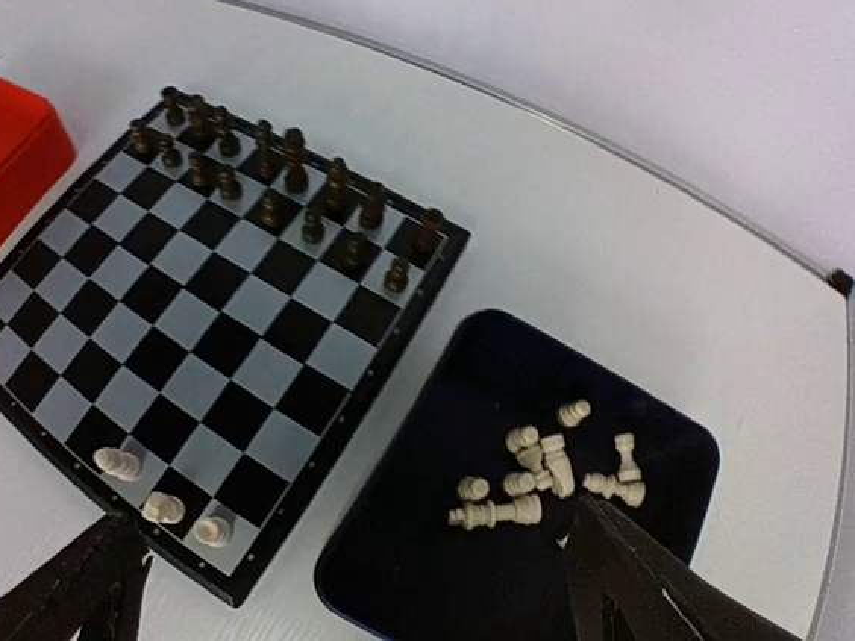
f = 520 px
vertical distance from gripper axis to the dark blue tray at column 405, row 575 (tool frame)? Give it in cm. Positive means up.
Answer: -18.0
Current distance from fingertips to the board at column 159, row 325? Give it in cm.
Answer: 25.4
State the lateral offset of the dark blue tray with respect to the gripper tips. Give it in cm. Positive means left.
Answer: -2.8
remaining TCP advance to the dark blue tray? Give it in cm.
Answer: 10.1
